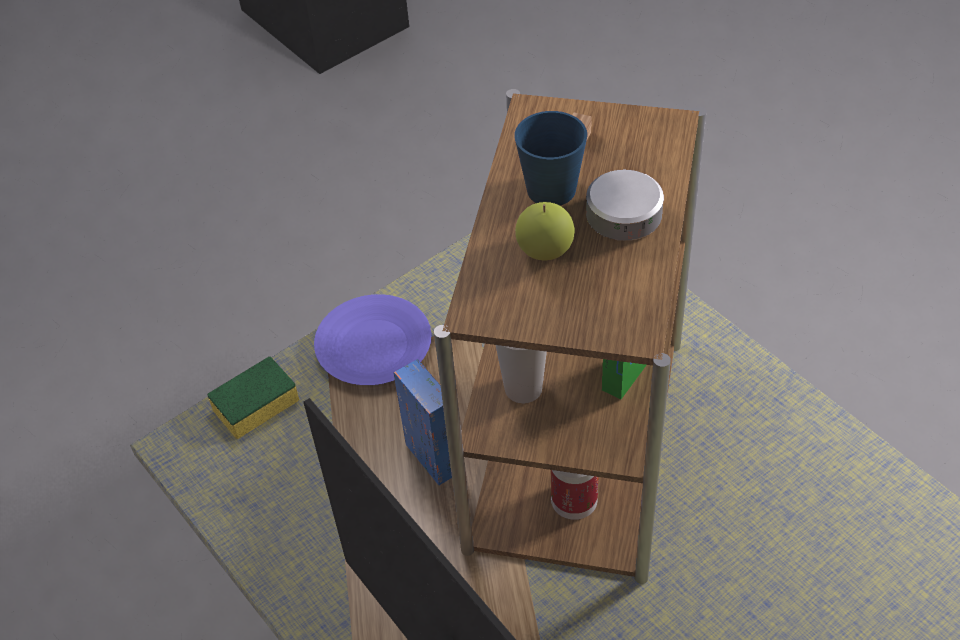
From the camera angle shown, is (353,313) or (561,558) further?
(353,313)

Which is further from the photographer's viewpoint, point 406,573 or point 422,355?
point 422,355

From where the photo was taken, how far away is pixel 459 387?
182.7 centimetres

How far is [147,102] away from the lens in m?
3.29

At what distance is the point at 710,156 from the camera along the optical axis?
9.996ft

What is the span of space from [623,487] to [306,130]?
177.7cm

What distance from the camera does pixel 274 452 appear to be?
177.0 centimetres

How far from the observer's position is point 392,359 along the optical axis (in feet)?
6.11

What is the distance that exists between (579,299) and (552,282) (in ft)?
0.12

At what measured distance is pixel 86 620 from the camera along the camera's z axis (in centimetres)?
231.9

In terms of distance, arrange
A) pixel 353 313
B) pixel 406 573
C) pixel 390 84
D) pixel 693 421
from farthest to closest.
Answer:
pixel 390 84 → pixel 353 313 → pixel 693 421 → pixel 406 573

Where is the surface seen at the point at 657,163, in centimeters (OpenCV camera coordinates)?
(20.7, -18.3, 145.7)

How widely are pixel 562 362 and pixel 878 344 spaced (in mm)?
1319

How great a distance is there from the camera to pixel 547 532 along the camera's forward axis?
164.9 cm

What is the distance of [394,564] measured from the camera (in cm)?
132.4

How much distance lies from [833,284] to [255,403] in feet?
4.88

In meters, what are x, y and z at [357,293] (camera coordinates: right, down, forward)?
(-0.276, -0.060, 2.815)

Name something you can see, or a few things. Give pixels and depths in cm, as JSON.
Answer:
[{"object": "plate", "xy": [371, 338], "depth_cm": 189.2}, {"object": "can", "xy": [624, 205], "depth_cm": 136.5}]
